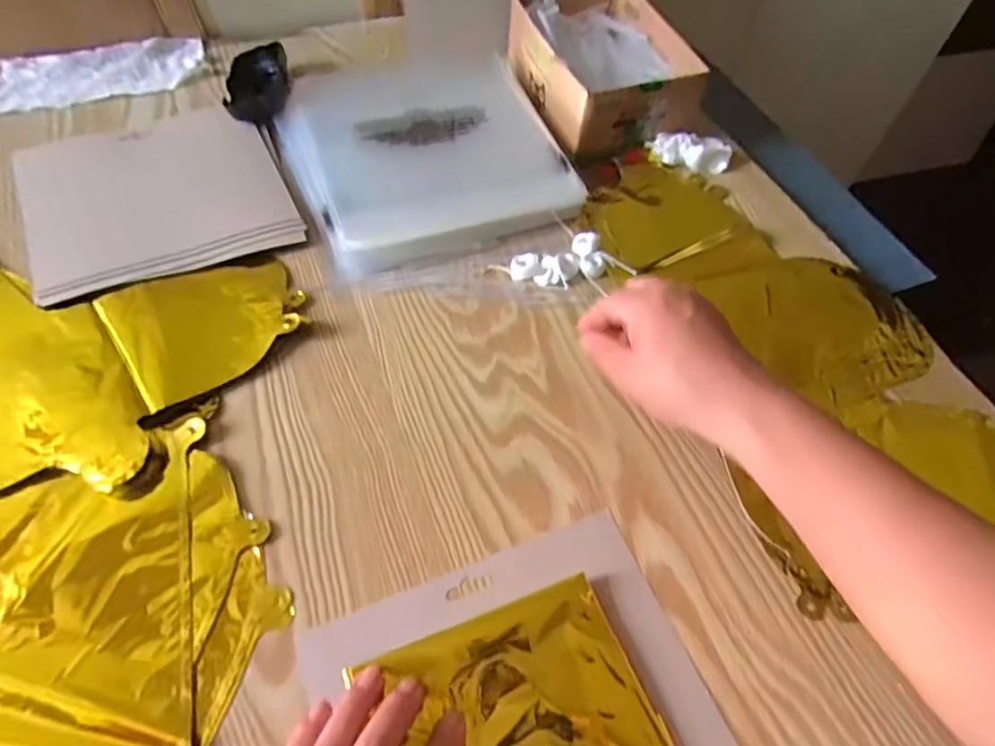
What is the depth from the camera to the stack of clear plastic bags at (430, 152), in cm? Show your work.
Edge pixels: (299, 193), (546, 126)
True span across the line of sight ≈ 23.1 cm
Span in pixels = sqrt((546 - 299)^2 + (193 - 126)^2) = 256 px
Focal length ≈ 610 px
Distance from the camera = focal length * true span / span in pixels = 610 * 23.1 / 256 = 55.0 cm
